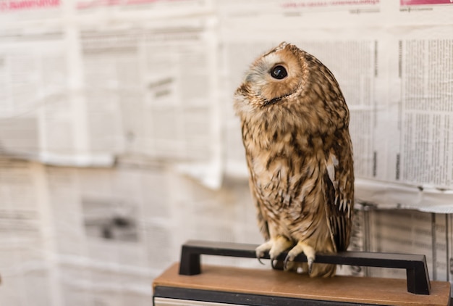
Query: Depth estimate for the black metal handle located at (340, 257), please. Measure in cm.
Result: 105.7
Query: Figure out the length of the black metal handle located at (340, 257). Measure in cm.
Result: 34.0
